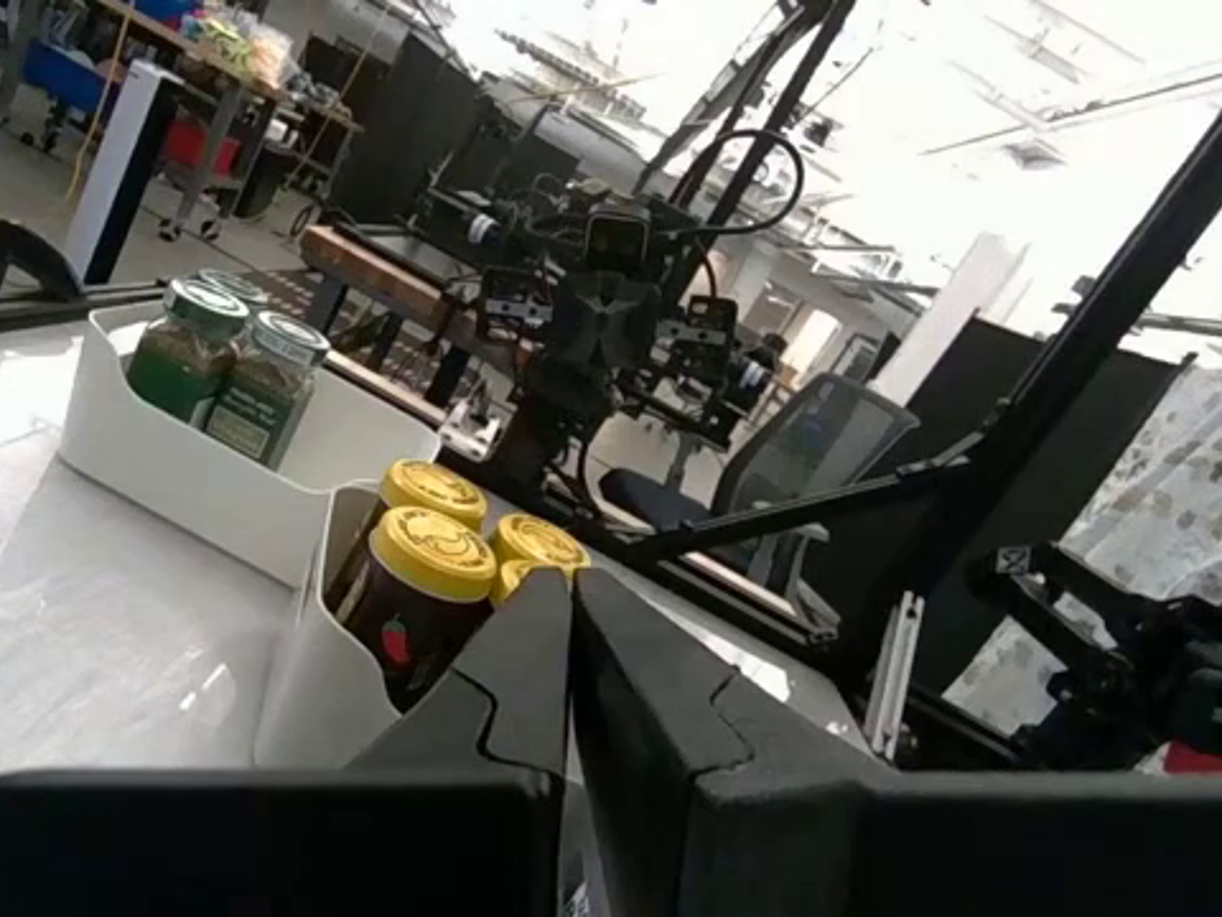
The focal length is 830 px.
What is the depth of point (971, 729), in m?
0.805
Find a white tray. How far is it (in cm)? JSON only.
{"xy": [248, 508], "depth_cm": 43.6}
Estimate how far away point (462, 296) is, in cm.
189.4
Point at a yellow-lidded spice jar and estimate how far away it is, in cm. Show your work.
Position in the image: (411, 612)
Edge pixels: (369, 647), (465, 529)
Span in the image = √((465 - 369)² + (647 - 529)²) = 152 px
Physical span ≈ 5.8 cm
Distance = focal length · physical span / span in the image = 830 · 5.8 / 152 = 31.7 cm
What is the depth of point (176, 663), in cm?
34.9
